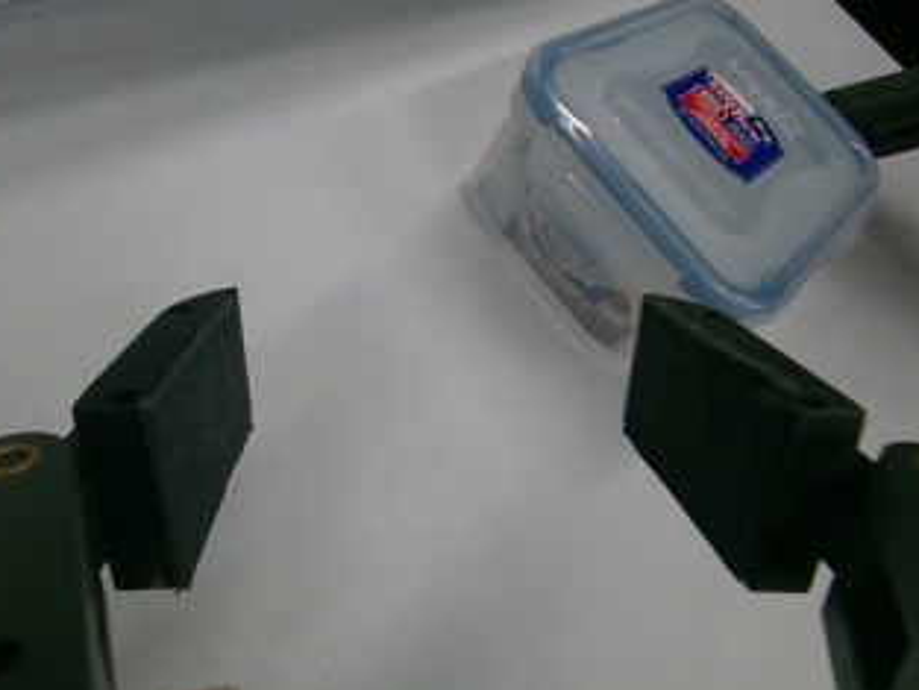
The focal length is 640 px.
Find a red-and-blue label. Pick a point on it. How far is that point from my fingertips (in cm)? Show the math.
Where the fingertips would meet: at (424, 325), depth ≈ 10.8 cm
Red-and-blue label: at (723, 124), depth ≈ 18.6 cm
Forward = object depth - fingertip depth = 18.6 - 10.8 = 7.8 cm
Right of the fingertips ≈ 9.1 cm
Down from the fingertips ≈ -6.2 cm
Straight-line distance = sqrt(forward^2 + right^2 + down^2) = sqrt(7.8^2 + 9.1^2 + (-6.2)^2) = 13.5 cm
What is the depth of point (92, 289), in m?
0.15
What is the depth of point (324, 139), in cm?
19.6
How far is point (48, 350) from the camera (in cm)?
13.8
